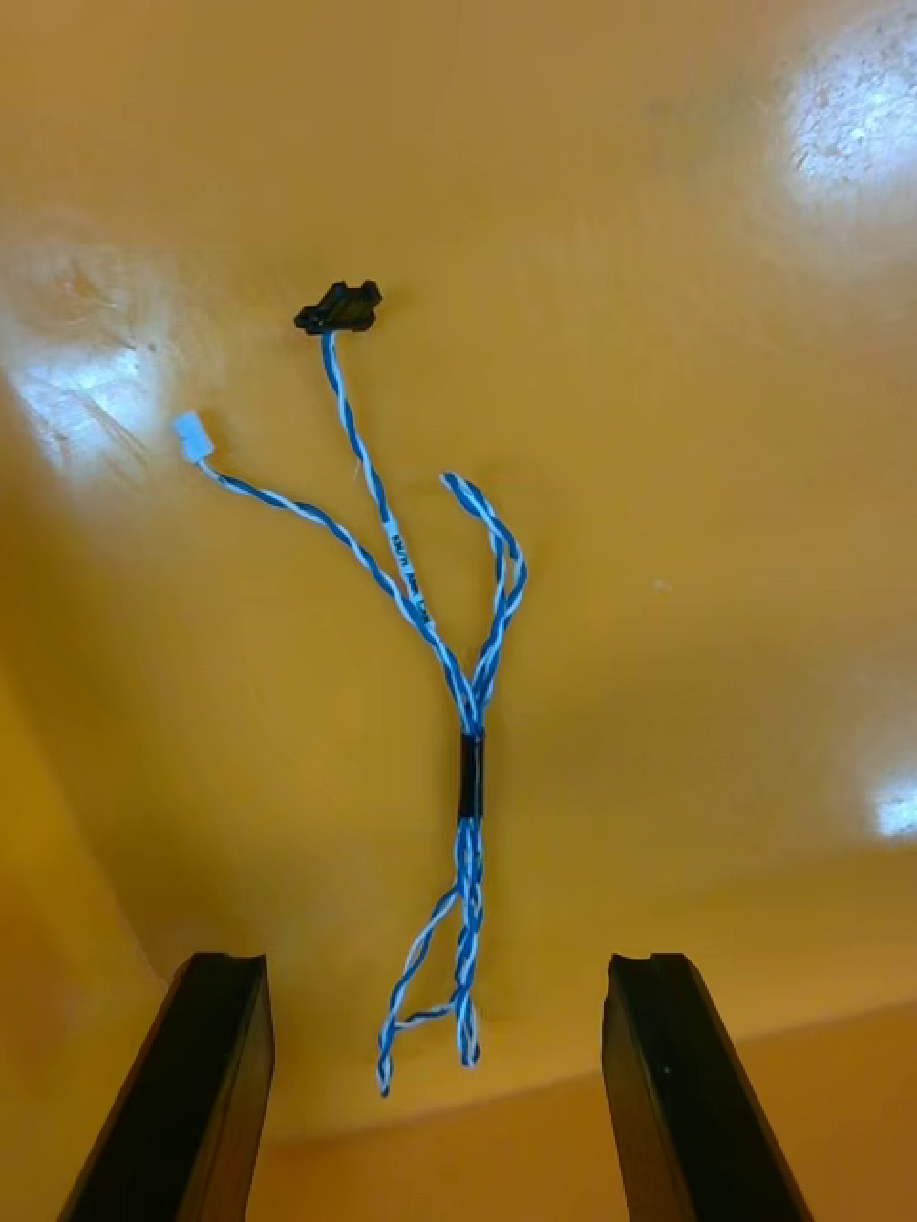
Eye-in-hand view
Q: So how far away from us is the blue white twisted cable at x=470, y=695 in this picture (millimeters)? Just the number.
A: 153
